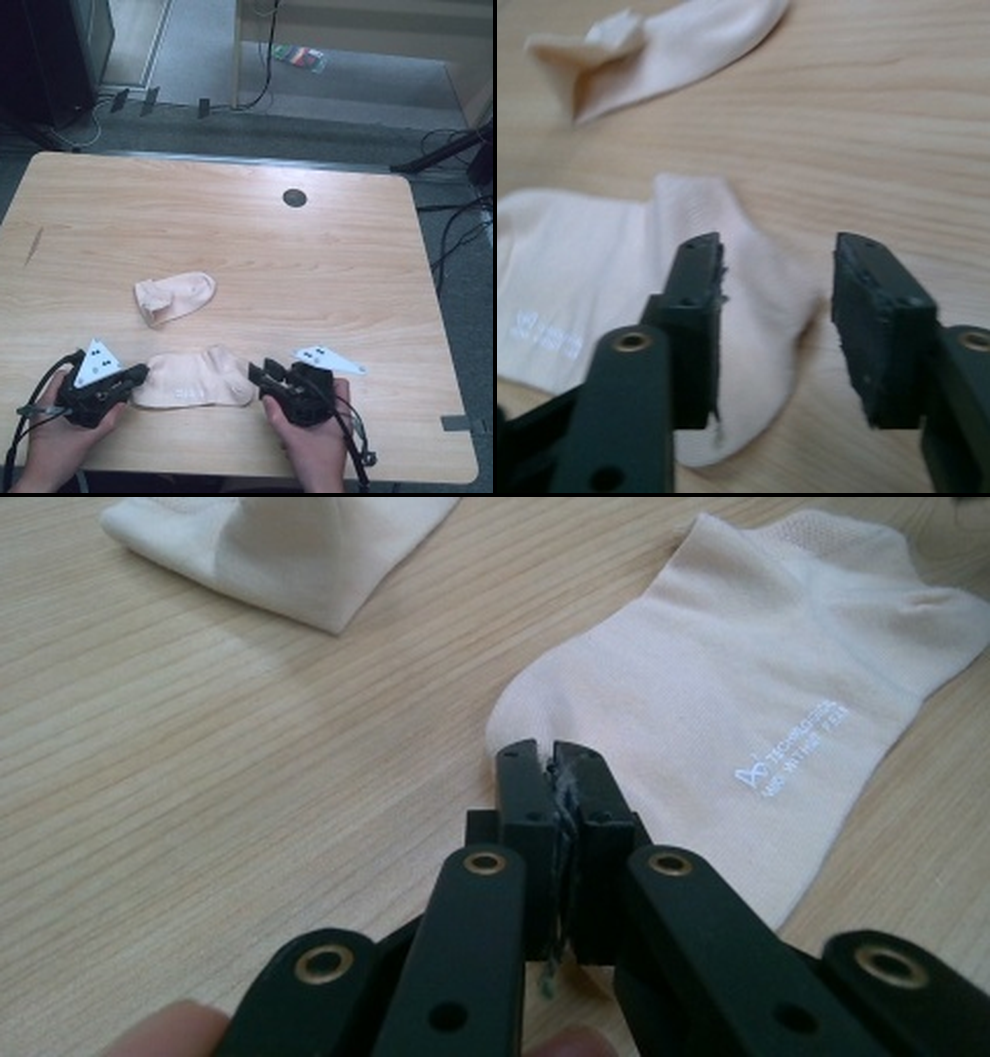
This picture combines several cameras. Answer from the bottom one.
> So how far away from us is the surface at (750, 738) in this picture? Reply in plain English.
About 13 centimeters from the camera.
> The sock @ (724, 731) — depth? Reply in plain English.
About 13 centimeters.
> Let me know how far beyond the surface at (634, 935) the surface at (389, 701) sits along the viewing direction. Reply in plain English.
Around 6 centimeters deeper.
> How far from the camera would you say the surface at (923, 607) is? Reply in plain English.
That's 16 centimeters.
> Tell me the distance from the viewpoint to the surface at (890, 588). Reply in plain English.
16 centimeters from the camera.
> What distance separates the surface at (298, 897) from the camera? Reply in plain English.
Estimated at 11 centimeters.
